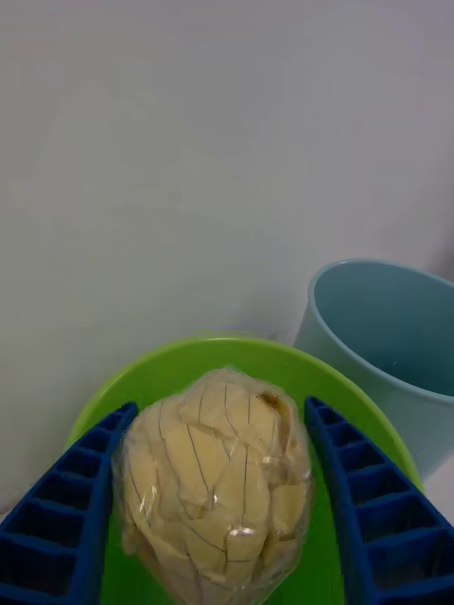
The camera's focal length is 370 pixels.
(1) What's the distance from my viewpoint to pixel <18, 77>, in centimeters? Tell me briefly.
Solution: The z-distance from the camera to pixel <18, 77> is 19.2 cm.
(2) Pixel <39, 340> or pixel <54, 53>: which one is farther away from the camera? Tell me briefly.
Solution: Of pixel <39, 340> and pixel <54, 53>, the camera is farther from pixel <39, 340>.
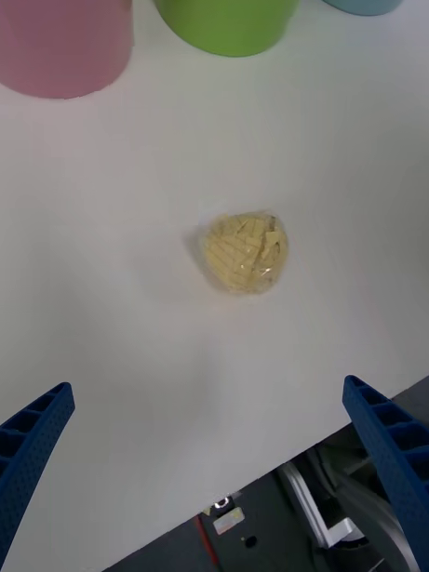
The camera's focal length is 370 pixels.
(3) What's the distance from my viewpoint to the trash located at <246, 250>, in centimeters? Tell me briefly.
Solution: The z-distance from the camera to the trash located at <246, 250> is 26.3 cm.
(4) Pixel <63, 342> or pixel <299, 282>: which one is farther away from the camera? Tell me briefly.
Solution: Of pixel <63, 342> and pixel <299, 282>, the camera is farther from pixel <299, 282>.
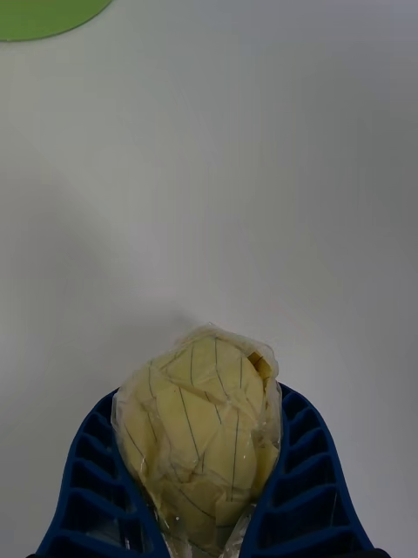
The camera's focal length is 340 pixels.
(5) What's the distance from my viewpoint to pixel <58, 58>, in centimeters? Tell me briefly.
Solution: The z-distance from the camera to pixel <58, 58> is 20.3 cm.
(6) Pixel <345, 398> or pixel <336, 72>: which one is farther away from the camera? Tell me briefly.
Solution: Of pixel <345, 398> and pixel <336, 72>, the camera is farther from pixel <336, 72>.
